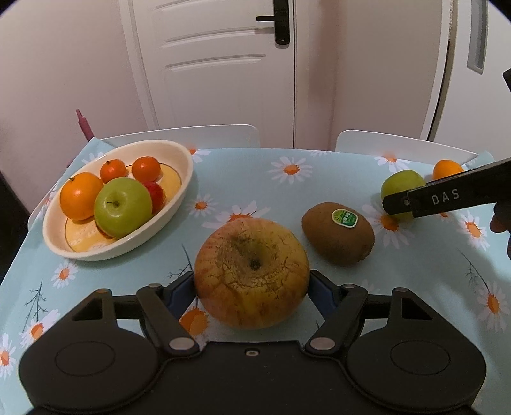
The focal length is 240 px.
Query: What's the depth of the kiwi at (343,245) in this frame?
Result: Along the camera's viewing axis, the kiwi at (343,245) is 16.9 cm out.
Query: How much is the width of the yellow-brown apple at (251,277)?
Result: The width across the yellow-brown apple at (251,277) works out to 6.4 cm.
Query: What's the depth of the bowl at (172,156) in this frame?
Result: The estimated depth of the bowl at (172,156) from the camera is 28.5 cm.
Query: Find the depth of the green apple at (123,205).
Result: Looking through the camera, the green apple at (123,205) is about 17.3 cm away.
